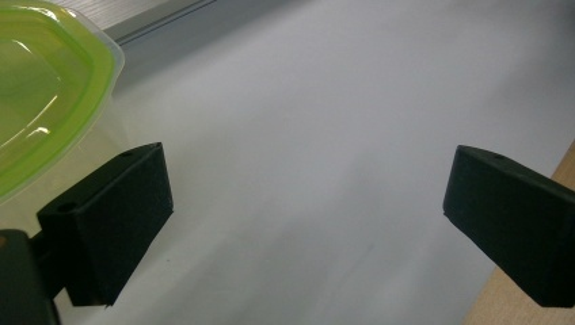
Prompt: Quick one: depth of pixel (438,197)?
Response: 0.149 metres

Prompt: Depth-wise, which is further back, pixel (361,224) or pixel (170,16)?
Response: Pixel (170,16)

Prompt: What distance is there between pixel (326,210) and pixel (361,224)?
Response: 0.018 metres

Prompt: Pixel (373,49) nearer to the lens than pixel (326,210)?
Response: No

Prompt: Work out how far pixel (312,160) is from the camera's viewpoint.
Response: 0.158 metres

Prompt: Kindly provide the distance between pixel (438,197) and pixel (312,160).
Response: 0.067 metres

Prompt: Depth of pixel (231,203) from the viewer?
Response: 0.143 metres

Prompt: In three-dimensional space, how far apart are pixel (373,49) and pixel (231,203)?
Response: 0.148 metres

